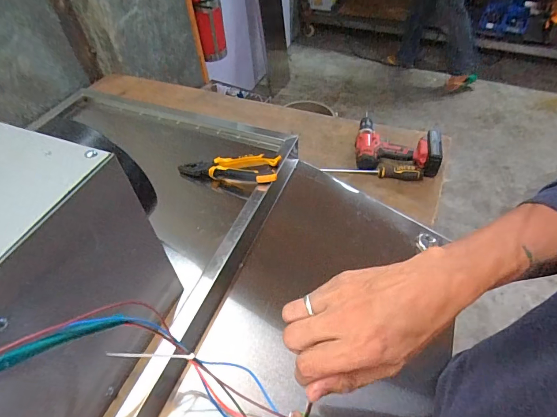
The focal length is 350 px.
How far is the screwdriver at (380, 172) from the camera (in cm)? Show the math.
Edge pixels: (321, 171), (421, 171)
Physical size across the view ≈ 25.3 cm
Size in the image = 421 - 321 = 100 px
Depth = focal length * physical size / size in the image = 350 * 25.3 / 100 = 88.5 cm
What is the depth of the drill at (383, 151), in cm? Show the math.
Edge pixels: (355, 141), (441, 161)
Physical size across the view ≈ 23.2 cm
Size in the image = sqrt((441 - 355)^2 + (161 - 141)^2) = 88 px
Depth = focal length * physical size / size in the image = 350 * 23.2 / 88 = 92.3 cm
